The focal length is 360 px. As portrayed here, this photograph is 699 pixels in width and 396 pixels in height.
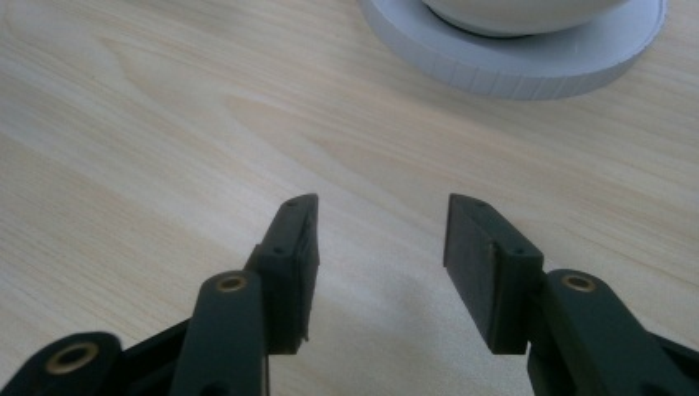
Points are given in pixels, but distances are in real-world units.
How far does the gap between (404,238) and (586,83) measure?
0.119 metres

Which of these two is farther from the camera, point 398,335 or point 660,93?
point 660,93

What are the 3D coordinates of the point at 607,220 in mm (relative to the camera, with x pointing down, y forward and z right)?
(9, 148, 108)

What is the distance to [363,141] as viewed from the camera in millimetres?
164

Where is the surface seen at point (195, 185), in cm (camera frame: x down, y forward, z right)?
(-0.5, 15.3, -6.6)

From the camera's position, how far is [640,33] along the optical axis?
0.176 metres

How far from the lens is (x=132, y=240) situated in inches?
5.60

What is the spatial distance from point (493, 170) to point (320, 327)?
9.9cm

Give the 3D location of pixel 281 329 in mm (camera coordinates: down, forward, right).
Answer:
(27, 74, -14)

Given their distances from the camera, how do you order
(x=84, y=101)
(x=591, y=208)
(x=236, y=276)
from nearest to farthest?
(x=236, y=276)
(x=591, y=208)
(x=84, y=101)

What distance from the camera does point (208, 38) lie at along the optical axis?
191 millimetres

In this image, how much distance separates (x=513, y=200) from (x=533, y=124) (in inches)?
1.70

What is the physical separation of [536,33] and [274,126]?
0.126m

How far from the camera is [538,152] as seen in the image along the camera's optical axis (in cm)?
16.2

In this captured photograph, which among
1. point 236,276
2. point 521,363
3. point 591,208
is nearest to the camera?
point 236,276

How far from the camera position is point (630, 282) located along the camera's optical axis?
0.137 m

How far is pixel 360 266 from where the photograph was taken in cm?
13.9

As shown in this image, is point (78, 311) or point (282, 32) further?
point (282, 32)

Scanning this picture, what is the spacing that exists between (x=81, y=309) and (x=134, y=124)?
0.083 m

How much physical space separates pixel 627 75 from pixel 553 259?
0.116 meters

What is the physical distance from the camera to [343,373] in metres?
0.123

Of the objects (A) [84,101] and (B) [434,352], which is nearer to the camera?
(B) [434,352]

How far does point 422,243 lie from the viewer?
14.3 centimetres
